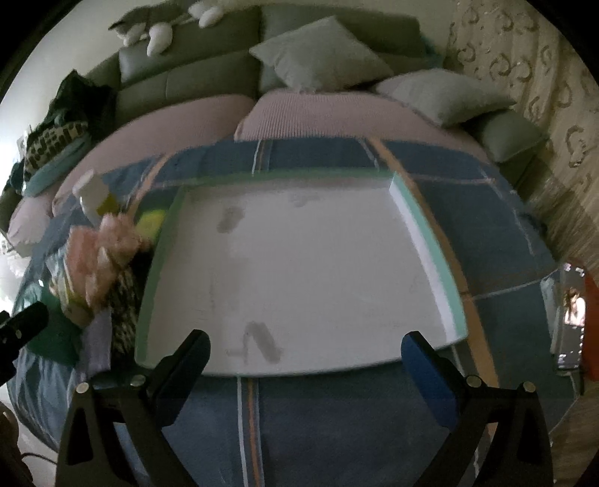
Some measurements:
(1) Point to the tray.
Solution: (x=299, y=262)
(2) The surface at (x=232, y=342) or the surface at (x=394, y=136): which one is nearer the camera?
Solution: The surface at (x=232, y=342)
